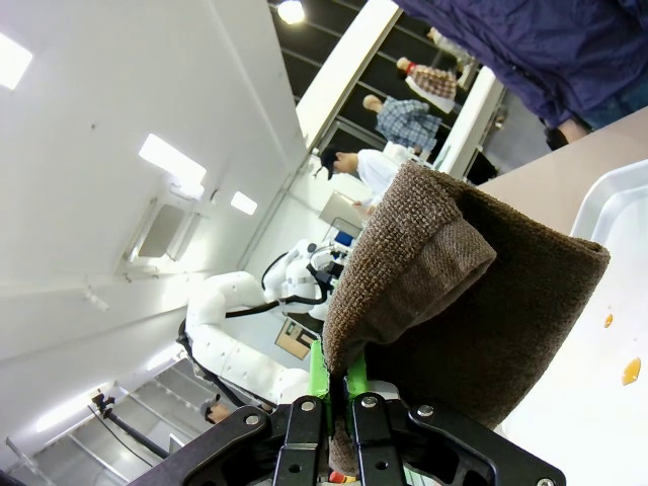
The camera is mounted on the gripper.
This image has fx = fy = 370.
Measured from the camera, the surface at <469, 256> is 4.1 in away.
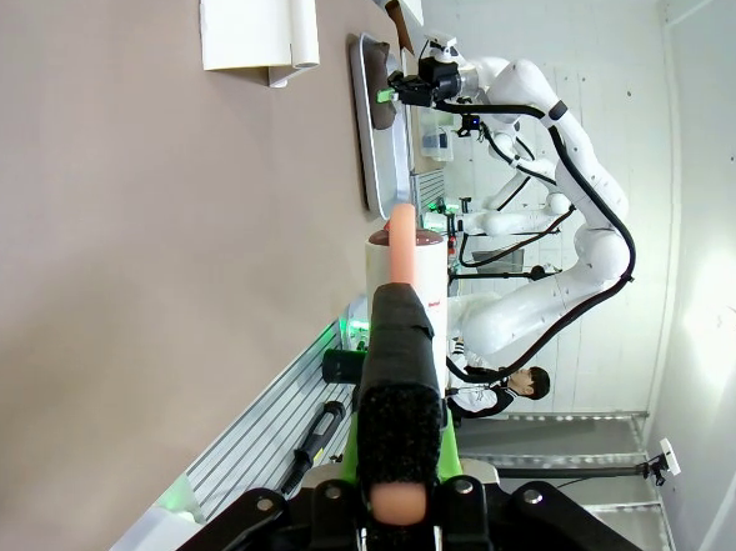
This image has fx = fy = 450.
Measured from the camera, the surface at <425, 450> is 3.8 in away.
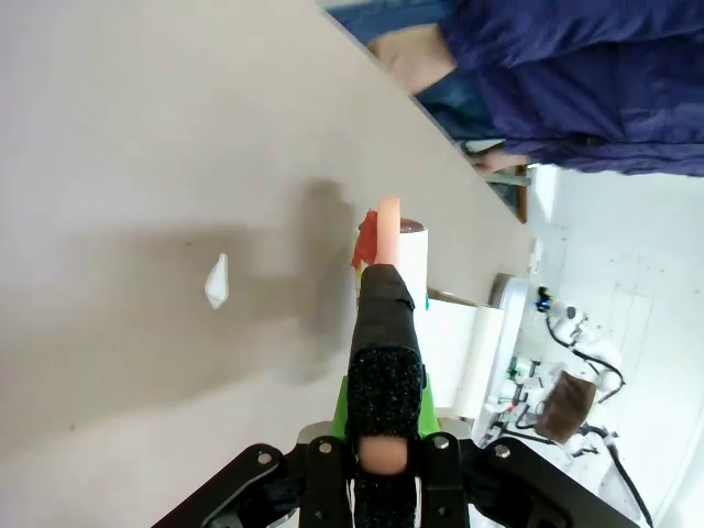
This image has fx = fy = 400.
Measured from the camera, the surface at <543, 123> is 19.8 in away.
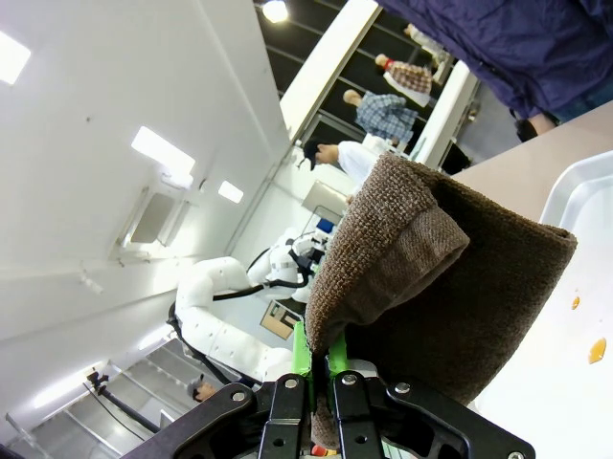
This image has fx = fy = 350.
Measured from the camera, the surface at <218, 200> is 172.8 in away.
